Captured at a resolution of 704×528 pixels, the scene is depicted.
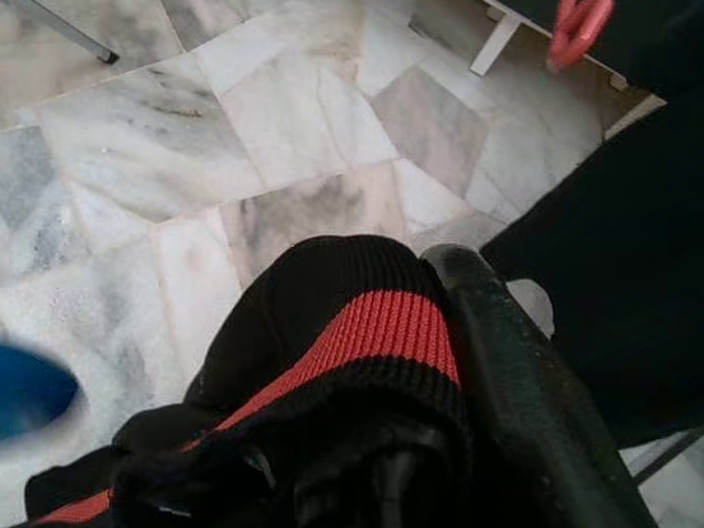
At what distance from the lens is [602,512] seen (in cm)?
6.6

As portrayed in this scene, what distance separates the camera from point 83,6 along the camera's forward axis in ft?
3.248

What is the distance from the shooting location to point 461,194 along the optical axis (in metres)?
1.093

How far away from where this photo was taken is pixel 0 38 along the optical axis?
907mm

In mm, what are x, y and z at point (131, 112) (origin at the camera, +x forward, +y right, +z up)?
(930, -403, 277)

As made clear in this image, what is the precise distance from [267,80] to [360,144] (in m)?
0.232

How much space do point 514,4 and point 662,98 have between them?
626 millimetres

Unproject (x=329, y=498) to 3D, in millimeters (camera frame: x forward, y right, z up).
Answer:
(75, -3, -34)

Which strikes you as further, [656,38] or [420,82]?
[420,82]

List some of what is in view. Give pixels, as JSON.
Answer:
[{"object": "red band", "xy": [354, 332]}]

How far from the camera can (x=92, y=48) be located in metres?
0.899

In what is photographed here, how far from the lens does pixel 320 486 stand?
3.00 inches

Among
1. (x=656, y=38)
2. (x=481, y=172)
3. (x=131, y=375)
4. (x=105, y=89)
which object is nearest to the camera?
(x=656, y=38)

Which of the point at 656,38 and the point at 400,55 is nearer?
the point at 656,38

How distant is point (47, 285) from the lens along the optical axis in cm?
76.7

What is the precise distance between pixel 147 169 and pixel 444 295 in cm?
91.9

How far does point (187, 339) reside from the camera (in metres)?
0.799

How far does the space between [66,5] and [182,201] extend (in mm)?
480
